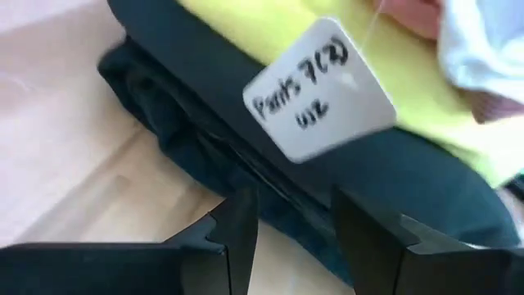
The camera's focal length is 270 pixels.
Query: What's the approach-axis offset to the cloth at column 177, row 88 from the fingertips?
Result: About 3.6 centimeters.
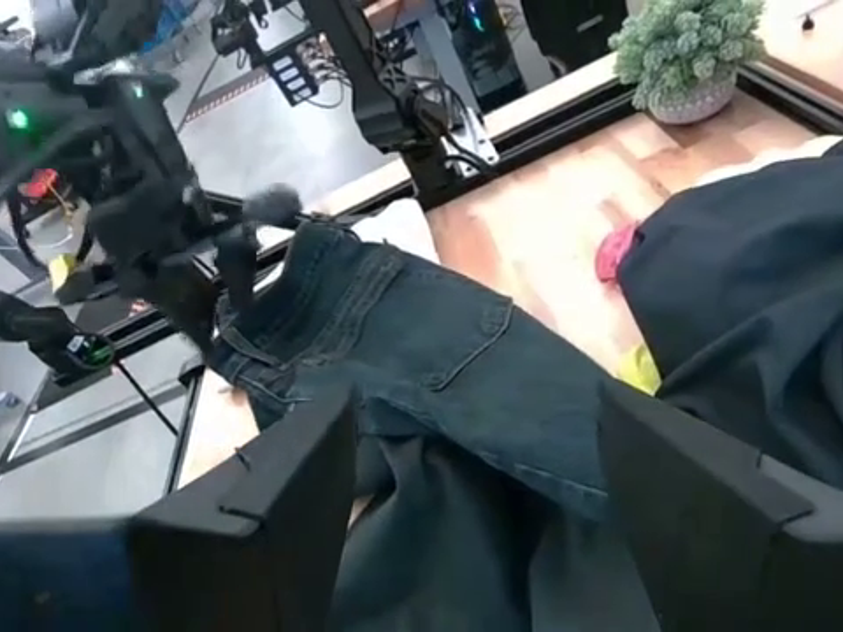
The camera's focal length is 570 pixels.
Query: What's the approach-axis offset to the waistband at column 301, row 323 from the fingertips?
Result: About 37.3 centimeters.
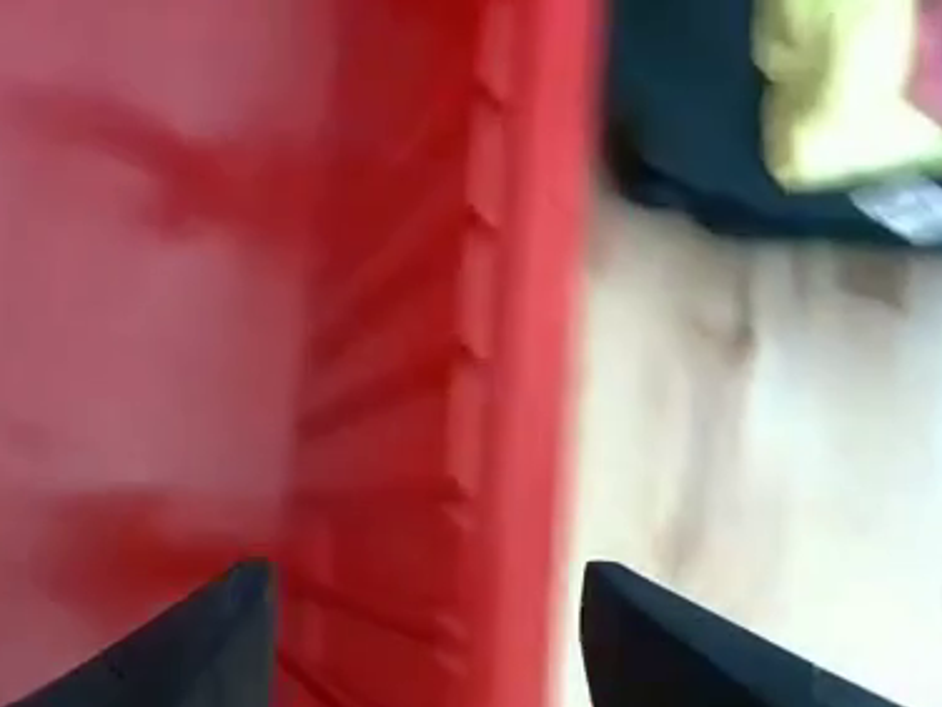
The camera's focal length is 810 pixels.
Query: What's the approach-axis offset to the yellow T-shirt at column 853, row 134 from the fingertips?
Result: About 23.2 centimeters.
